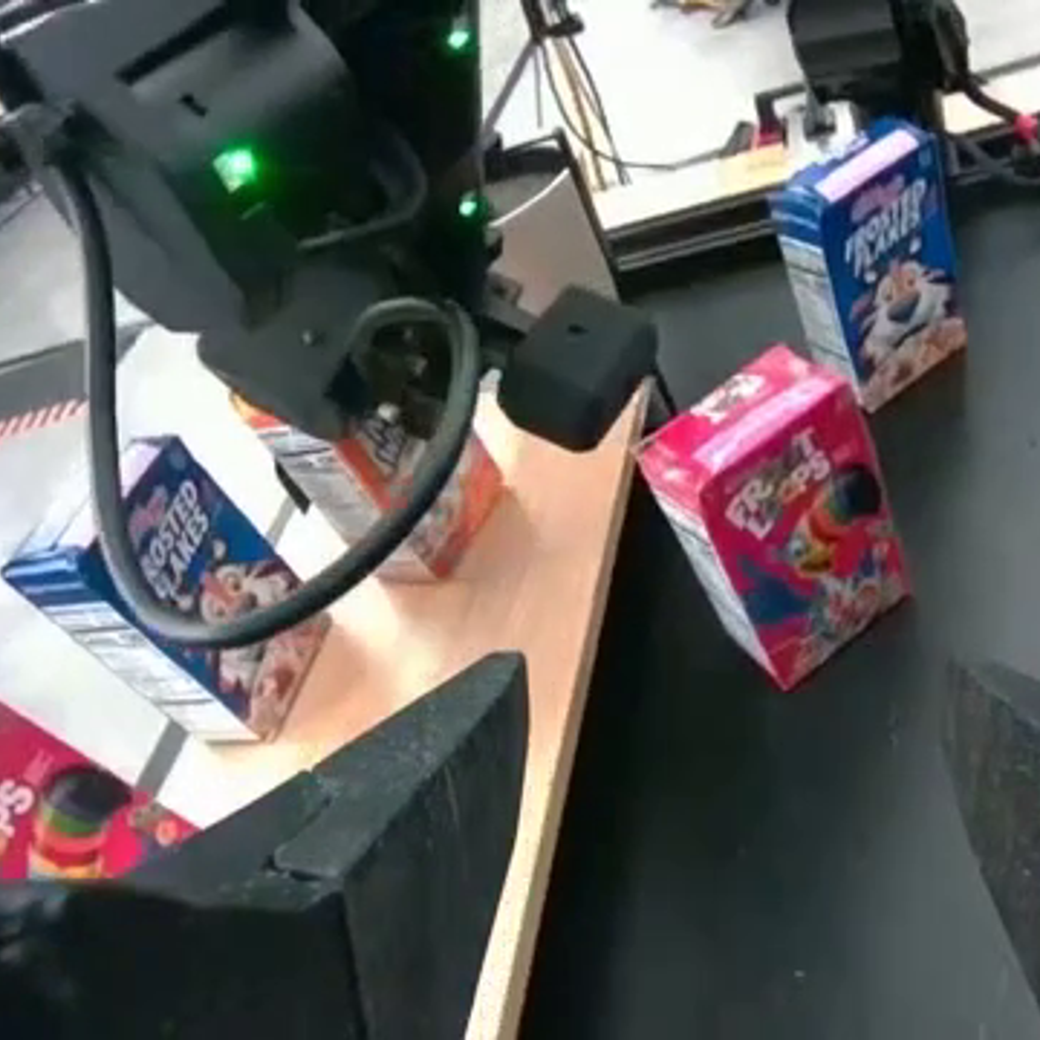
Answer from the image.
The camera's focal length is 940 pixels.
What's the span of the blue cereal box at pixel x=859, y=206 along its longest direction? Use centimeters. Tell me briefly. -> Looks like 12.5 centimeters.
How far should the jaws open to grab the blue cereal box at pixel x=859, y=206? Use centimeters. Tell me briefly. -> Somewhere near 8.2 centimeters.
